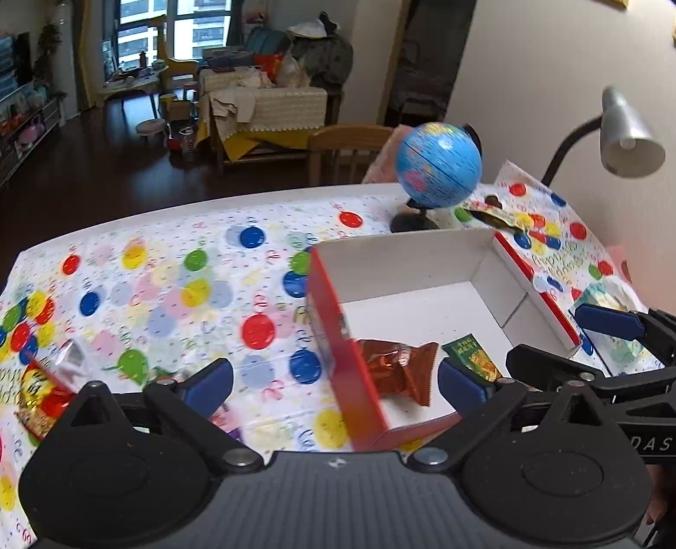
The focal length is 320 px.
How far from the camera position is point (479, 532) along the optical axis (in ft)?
0.118

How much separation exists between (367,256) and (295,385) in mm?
175

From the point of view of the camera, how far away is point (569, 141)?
0.548 meters

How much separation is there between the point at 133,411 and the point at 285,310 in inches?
13.39

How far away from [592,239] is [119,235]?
0.984 metres

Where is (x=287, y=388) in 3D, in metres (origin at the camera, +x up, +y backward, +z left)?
(-0.127, -0.344, 0.056)

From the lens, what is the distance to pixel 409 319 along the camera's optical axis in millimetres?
439

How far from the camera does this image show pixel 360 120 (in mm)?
2134

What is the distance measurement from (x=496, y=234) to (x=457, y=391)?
39.0 centimetres

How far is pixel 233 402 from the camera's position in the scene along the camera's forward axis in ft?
1.050

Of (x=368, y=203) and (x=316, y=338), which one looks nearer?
(x=316, y=338)

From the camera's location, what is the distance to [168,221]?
51.4 centimetres

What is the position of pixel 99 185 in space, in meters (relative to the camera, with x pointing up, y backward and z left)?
(0.671, -1.844, 1.752)

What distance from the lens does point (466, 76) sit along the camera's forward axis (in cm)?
99.6

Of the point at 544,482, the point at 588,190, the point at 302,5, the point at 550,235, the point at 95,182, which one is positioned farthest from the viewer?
the point at 302,5

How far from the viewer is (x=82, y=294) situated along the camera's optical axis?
376 mm

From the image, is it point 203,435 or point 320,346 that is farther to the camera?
point 320,346

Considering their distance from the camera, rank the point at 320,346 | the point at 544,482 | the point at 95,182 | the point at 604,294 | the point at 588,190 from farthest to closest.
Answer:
the point at 95,182 → the point at 588,190 → the point at 604,294 → the point at 320,346 → the point at 544,482

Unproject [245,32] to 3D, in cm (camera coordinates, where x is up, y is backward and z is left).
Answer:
(333.6, -340.5, 125.1)

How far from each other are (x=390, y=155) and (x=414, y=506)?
3.191 feet

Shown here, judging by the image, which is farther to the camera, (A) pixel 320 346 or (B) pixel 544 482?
(A) pixel 320 346

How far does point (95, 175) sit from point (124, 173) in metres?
0.295

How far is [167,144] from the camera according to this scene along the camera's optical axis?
7.413 ft
